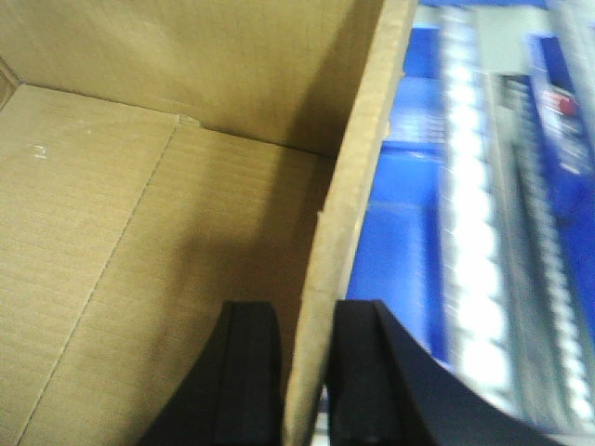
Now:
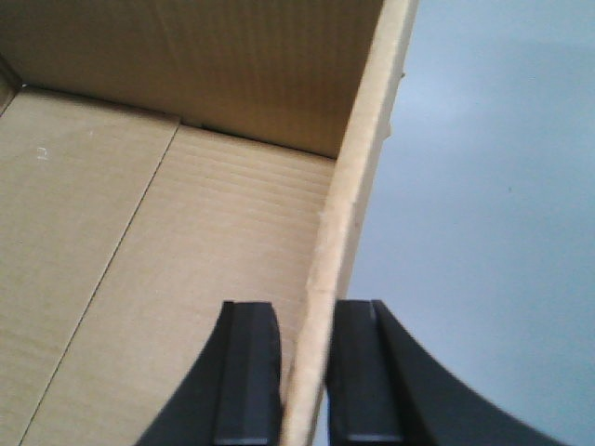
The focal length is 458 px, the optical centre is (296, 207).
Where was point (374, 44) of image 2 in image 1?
[373, 45]
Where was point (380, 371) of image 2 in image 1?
on the gripper
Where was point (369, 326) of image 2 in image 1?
on the gripper
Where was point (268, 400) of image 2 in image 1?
on the gripper
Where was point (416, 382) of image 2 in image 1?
on the gripper
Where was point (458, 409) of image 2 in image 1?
on the gripper
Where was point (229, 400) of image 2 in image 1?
on the gripper
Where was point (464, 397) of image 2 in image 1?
on the gripper
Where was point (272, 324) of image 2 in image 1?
on the gripper
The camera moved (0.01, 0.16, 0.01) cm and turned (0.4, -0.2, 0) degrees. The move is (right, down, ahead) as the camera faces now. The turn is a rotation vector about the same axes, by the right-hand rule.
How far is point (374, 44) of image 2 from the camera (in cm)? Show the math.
Match in image 1: (373, 45)
Lens distortion: small
Corrected for the turn = (373, 45) rotated by (-0.4, 0.2, 0) degrees = (374, 48)
Shift in y = 48 - 44 = 4 px, too small to triangulate
Estimated depth ~ 13.6 cm
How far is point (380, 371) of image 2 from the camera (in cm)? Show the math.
Match in image 1: it moves with the camera, so can't triangulate
Estimated depth ~ 8.6 cm
